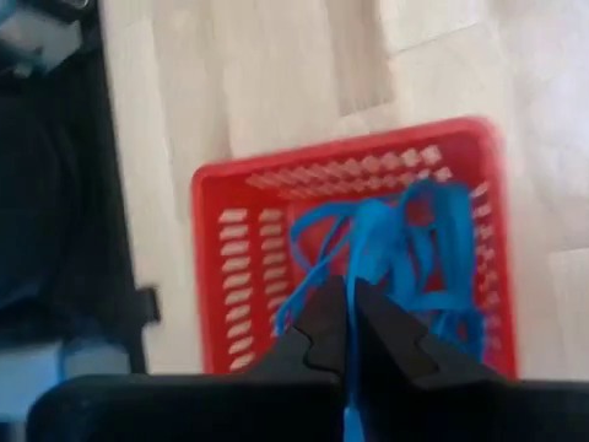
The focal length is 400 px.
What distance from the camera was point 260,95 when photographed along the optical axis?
21.1cm

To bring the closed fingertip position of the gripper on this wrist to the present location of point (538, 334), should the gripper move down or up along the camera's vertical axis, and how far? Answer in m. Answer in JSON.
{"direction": "down", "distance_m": 0.025}

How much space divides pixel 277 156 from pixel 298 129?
0.064 metres

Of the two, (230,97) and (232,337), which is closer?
(232,337)

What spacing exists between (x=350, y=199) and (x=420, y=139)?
0.215 feet

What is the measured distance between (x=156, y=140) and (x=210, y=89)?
0.164ft

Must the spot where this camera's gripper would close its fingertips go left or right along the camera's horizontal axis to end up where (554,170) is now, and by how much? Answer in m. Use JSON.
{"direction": "right", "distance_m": 0.084}

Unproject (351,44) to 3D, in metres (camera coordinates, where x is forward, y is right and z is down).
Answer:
(0.186, 0.027, -0.083)

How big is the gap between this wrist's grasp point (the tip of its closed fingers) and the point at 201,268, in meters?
0.075

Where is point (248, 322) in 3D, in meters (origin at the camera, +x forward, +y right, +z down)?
(0.178, -0.020, 0.045)

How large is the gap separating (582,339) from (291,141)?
0.495 feet

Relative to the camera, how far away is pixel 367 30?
18.2 cm

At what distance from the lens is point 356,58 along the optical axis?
7.30 inches

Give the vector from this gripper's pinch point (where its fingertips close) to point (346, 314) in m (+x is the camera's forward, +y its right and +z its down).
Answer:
(-0.028, -0.005, 0.000)

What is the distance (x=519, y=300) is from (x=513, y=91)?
0.272ft

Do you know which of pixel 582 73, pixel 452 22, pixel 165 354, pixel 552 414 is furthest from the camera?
pixel 165 354

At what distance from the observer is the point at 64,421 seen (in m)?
0.036

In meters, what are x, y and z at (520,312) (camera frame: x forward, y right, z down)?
(0.153, 0.090, 0.036)

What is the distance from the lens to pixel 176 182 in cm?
24.2

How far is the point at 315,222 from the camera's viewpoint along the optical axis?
0.191m

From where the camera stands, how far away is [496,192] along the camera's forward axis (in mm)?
112

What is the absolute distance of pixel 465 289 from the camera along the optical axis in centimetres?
14.0

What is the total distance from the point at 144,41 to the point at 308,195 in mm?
159

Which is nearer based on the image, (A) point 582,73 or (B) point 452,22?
(A) point 582,73

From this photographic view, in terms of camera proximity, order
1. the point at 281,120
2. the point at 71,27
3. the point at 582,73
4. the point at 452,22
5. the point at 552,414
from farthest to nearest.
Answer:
the point at 71,27 > the point at 281,120 > the point at 452,22 > the point at 582,73 > the point at 552,414

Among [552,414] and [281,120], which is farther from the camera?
[281,120]

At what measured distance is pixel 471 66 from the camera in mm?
161
